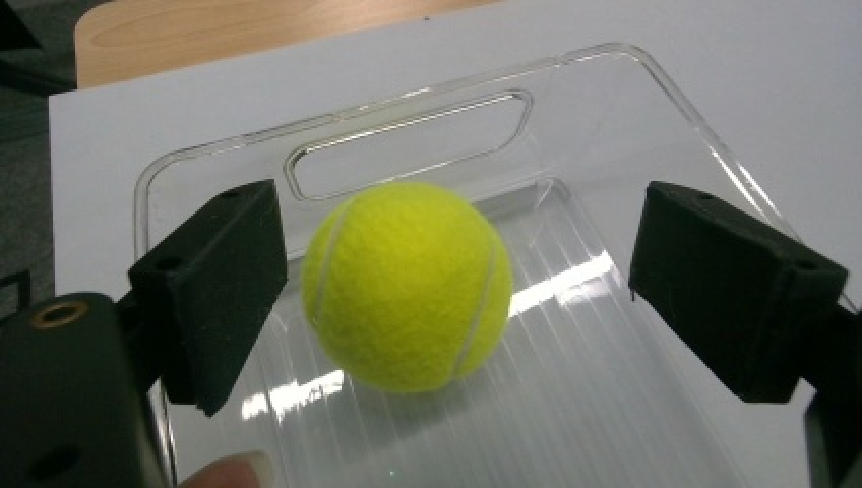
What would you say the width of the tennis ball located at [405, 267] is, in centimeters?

6.2 centimeters

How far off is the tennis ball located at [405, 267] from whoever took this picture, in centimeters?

11.5 centimeters

